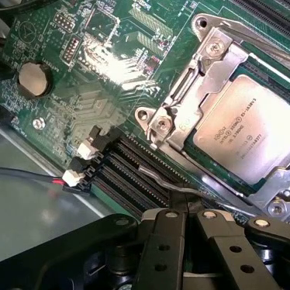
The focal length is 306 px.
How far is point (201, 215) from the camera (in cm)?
11.5
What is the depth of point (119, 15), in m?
0.158
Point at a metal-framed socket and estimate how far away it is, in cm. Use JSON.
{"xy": [179, 91], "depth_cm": 15.0}
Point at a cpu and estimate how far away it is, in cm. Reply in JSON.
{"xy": [249, 129], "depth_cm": 14.1}
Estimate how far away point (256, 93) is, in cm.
13.8
